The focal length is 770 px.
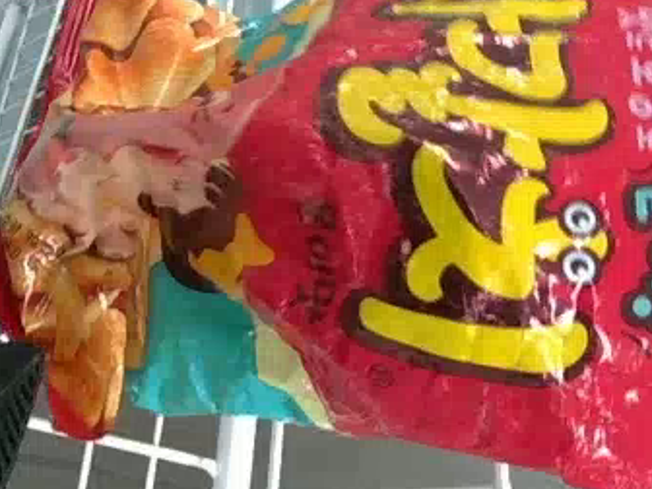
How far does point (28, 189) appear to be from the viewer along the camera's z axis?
0.191 meters

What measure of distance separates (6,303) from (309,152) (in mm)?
99

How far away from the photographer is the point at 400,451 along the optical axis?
664 millimetres

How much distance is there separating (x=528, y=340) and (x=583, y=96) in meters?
0.052

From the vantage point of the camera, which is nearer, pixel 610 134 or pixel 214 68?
pixel 610 134

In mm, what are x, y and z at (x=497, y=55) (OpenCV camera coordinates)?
(37, -41, 162)

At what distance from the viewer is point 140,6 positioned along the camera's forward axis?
0.233 m

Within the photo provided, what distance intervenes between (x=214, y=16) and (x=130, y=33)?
0.027m

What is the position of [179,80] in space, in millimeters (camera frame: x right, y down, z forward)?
(-43, -48, 220)

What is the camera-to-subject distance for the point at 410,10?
17.8 centimetres

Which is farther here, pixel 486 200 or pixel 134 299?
pixel 134 299

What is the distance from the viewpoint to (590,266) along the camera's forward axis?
0.142 meters

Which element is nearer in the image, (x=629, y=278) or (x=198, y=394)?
(x=629, y=278)

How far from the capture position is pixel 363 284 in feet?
0.507

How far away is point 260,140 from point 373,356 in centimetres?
5.0

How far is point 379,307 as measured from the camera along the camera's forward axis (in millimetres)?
153

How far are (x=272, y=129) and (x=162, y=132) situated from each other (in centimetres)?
3.2

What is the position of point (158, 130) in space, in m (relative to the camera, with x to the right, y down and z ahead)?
(-0.039, -0.027, 0.178)

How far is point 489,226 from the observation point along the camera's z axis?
144mm

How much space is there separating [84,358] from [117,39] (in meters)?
0.098

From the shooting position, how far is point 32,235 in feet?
0.645
